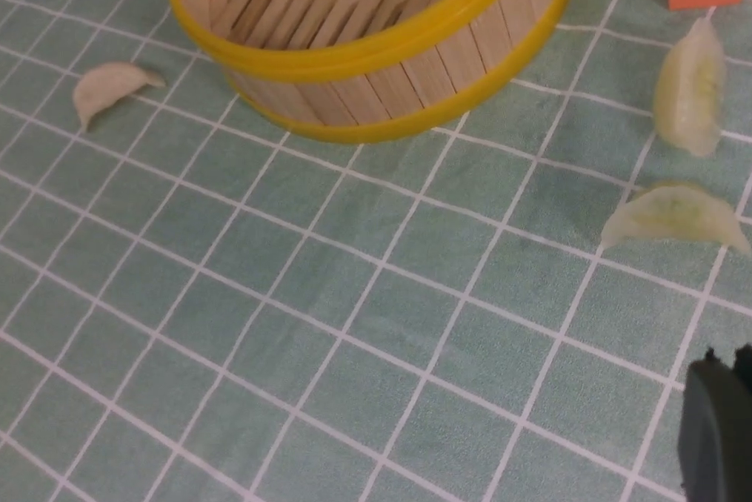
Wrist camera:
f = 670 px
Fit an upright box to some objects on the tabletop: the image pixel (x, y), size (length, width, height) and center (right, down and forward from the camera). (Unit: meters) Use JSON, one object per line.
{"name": "pale green fruit wedge", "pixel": [686, 211], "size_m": [0.060, 0.018, 0.029], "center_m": [0.127, -0.013, 0.273]}
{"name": "pale green fruit wedge", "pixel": [687, 97], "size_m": [0.054, 0.029, 0.031], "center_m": [0.143, -0.072, 0.293]}

